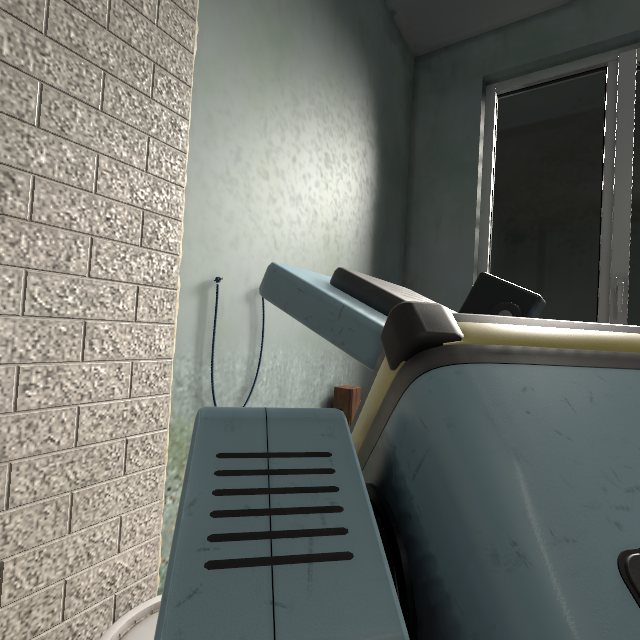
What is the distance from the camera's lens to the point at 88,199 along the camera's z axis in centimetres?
71.9

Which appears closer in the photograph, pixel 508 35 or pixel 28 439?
pixel 28 439

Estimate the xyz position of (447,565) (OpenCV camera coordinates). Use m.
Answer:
(0.060, 0.116, 0.178)

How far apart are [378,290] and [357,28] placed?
171.2 centimetres

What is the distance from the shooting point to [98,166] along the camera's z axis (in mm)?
732

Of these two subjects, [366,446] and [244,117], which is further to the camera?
[244,117]

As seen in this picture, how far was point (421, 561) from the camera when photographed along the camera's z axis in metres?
0.201

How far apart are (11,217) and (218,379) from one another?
56.2cm

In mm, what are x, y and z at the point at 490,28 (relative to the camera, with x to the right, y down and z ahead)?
(867, -1483, 1921)

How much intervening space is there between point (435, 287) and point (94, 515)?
1.743m

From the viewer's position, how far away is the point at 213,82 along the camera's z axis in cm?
96.5

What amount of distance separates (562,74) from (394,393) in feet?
7.533

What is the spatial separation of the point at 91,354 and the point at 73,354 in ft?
0.105

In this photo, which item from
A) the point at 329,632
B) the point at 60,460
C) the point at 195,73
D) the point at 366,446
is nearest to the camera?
the point at 329,632

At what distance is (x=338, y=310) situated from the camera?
0.326 meters

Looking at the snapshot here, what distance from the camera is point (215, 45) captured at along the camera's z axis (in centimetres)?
96.7

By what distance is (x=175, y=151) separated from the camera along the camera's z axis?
0.873m

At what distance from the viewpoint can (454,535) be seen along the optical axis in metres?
0.176

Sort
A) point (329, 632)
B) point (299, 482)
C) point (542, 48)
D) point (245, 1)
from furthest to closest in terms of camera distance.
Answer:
1. point (542, 48)
2. point (245, 1)
3. point (299, 482)
4. point (329, 632)

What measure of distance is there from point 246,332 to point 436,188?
4.819 feet

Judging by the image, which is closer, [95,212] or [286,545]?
[286,545]

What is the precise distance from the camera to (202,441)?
0.226 m

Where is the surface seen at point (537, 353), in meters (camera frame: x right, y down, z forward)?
(0.140, 0.022, 0.243)
